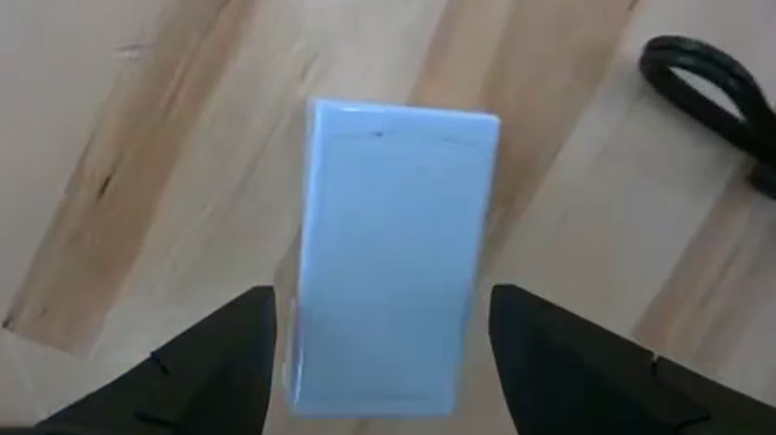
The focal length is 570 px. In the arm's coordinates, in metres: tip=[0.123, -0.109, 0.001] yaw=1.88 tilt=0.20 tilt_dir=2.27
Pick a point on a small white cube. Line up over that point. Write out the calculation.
Small white cube: at (397, 157)
Spot straight below the gripper: (387, 305)
Error right in the picture ≈ 0.001 m
Error up in the picture ≈ 0.029 m
Picture right, in the arm's axes = (cos(yaw), sin(yaw)) = (cos(1.88), sin(1.88)) = (-0.304, 0.953)
Picture up, in the arm's axes = (-sin(yaw), cos(yaw)) = (-0.953, -0.304)
Move = error right · picture right + error up · picture up = 0.001 · (-0.304, 0.953) + 0.029 · (-0.953, -0.304) = (-0.028, -0.008) m
New position = tip + move = (0.123, -0.109) + (-0.028, -0.008) = (0.095, -0.117) m
Length of the move = √((-0.028)² + (-0.008)²) = 0.029 m
Already lined up (within 0.02 m)? 0.029 ≥ 0.02, so no
